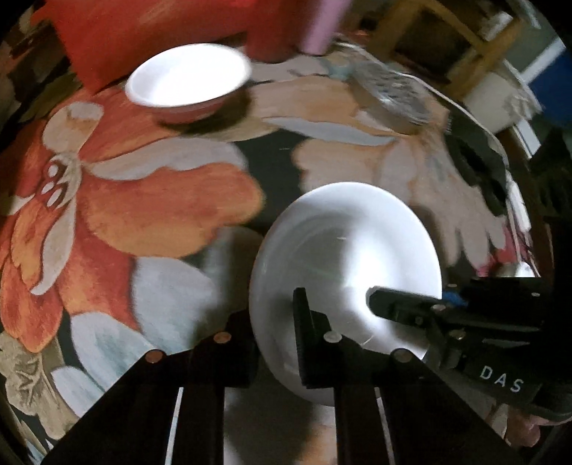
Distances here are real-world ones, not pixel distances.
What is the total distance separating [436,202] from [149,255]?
31.5cm

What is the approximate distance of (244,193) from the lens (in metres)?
0.179

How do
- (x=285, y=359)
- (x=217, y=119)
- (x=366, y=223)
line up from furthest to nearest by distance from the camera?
(x=217, y=119), (x=366, y=223), (x=285, y=359)

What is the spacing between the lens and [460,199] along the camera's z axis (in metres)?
0.269

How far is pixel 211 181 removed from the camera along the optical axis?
17.5 cm

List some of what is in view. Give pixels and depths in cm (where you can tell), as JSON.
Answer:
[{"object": "wooden chair", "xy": [455, 21]}, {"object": "metal perforated tray", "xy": [389, 93], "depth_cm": 23.5}, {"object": "red cushion", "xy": [134, 23]}, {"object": "white plate", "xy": [341, 245], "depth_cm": 13.7}, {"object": "pink cylinder", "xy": [326, 19]}, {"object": "flowered cloth", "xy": [152, 197], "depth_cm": 15.8}]

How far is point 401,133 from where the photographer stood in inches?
10.51

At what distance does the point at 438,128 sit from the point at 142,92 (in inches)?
17.68

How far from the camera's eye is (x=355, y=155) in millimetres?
226

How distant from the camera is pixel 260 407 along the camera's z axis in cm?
13.1

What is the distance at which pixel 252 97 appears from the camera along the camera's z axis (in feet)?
0.710

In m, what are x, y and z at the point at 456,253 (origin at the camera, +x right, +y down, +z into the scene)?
(0.218, 0.026, 0.231)

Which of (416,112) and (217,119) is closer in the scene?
(217,119)

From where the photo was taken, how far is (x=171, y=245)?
15.2 cm

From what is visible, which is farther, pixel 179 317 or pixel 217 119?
pixel 217 119

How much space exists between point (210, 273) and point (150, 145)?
129 mm

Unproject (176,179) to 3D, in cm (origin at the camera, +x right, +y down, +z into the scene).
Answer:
(-8.9, -4.4, 16.7)

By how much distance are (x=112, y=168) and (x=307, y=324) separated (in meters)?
0.200
